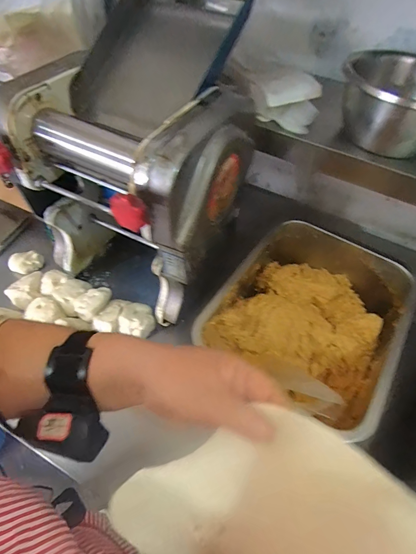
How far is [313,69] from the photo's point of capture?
2.407ft

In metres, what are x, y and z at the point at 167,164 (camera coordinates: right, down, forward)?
(-0.044, -0.120, 0.363)

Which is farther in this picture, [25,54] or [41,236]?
[41,236]

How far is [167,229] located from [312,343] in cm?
30.6

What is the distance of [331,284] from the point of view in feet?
1.900

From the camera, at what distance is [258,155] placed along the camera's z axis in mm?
883

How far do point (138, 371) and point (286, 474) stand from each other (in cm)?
12.7

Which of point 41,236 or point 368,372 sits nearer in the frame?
point 368,372

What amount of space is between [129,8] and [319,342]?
1.926 feet

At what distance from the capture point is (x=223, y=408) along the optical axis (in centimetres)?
22.7

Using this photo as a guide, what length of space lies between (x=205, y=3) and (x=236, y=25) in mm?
108

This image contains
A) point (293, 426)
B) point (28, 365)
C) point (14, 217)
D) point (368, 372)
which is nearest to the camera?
point (293, 426)

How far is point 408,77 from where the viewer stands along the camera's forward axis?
1.744 feet

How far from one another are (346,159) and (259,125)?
0.315m

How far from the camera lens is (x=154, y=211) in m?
0.395

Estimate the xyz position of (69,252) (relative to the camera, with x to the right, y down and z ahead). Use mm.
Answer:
(-269, -45, 635)

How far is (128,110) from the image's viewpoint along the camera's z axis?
0.519 meters

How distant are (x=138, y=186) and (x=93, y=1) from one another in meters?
0.377

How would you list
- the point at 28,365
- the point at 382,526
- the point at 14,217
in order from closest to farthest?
the point at 382,526, the point at 28,365, the point at 14,217

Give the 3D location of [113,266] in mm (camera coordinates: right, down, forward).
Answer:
(-211, -22, 727)

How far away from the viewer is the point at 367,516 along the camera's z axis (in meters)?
0.161

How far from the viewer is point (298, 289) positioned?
582 mm

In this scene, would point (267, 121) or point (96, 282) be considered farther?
point (96, 282)
